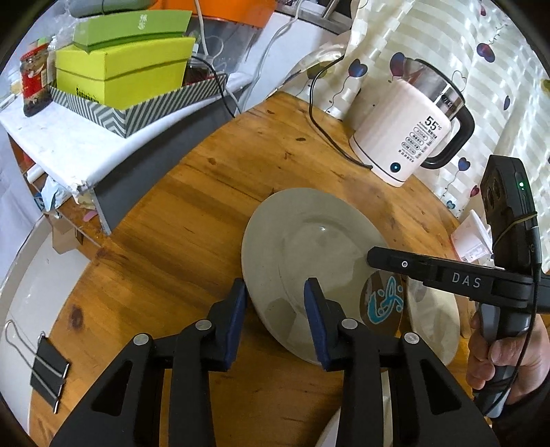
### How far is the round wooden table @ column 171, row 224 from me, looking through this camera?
150 mm

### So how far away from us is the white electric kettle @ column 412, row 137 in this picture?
269 mm

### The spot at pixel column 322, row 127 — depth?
370 mm

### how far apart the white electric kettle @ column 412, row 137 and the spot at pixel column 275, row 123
230 mm

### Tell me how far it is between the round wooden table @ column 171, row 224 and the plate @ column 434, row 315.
312 mm

